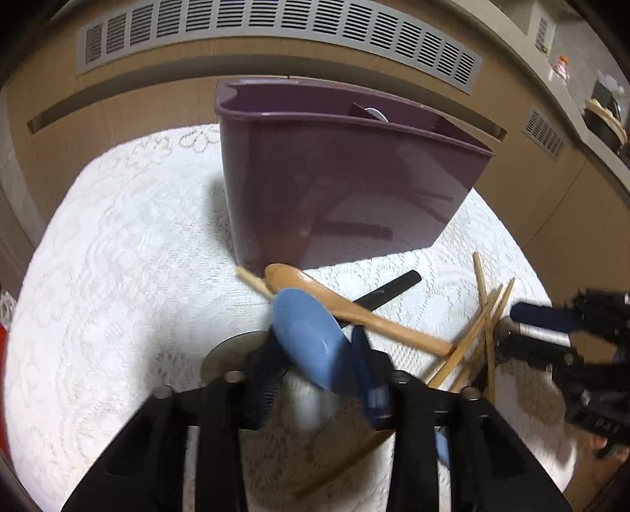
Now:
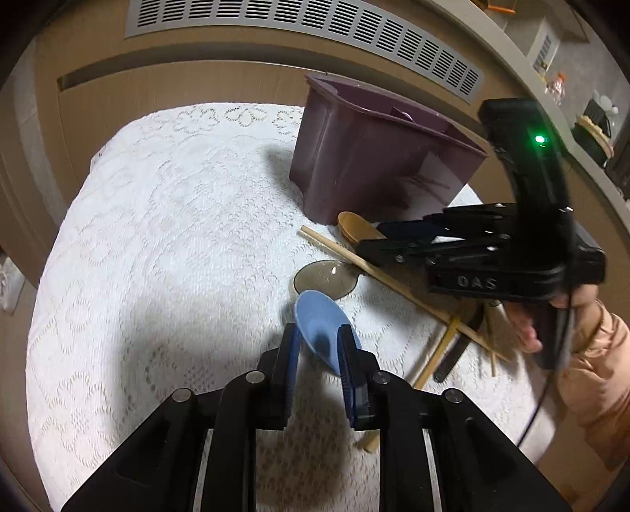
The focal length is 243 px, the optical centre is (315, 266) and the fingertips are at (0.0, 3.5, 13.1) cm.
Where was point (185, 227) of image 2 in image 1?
[109, 289]
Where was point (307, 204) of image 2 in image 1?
[236, 251]
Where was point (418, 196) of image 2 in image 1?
[410, 217]
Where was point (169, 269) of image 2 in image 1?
[89, 340]
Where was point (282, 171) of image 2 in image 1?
[223, 206]
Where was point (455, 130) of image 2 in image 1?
[449, 126]
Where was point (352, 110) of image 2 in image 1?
[235, 119]
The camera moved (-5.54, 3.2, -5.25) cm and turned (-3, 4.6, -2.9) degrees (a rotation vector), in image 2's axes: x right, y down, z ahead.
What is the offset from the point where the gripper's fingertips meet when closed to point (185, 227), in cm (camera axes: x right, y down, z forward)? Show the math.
Match in image 1: (109, 289)
Lens distortion: too large to triangulate
Depth by eye ≈ 16.4 cm
Right of the camera ≈ -9.9 cm
Down from the camera ≈ -2.9 cm
Offset = (right, down, depth) − fingertips = (-9.9, -2.9, 16.4) − (0.0, 3.5, 13.1) = (-9.9, -6.4, 3.3) cm
Would the fingertips close on that exact spot? no
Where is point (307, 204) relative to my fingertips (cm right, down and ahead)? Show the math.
Match in image 1: (236, 251)
Lens distortion: small
Without the rotation = (236, 251) rotated by (3, -4.6, 2.9) degrees = (215, 233)
Disparity in x = 215 − 307 = -92 px
Pixels from centre = 215 − 315 = -100 px
Depth = (focal length × move right − pixels from centre × move ahead) ÷ disparity = (243 × (-5.54) − (-100) × (-5.25)) ÷ (-92) = (-1346.22 − 525) ÷ (-92) = -1871.22 ÷ (-92) = 20.3 cm
Right of the camera = (x − centre x) × depth ÷ focal length = (307 − 315) × 20.3 ÷ 243 = -0.7 cm
Down from the camera = (y − centre y) × depth ÷ focal length = (204 − 266) × 20.3 ÷ 243 = -5.2 cm
Offset = (right, down, depth) − fingertips = (-0.7, -5.2, 20.3) − (0.0, 3.5, 13.1) = (-0.7, -8.7, 7.2) cm
Would the fingertips close on that exact spot? no
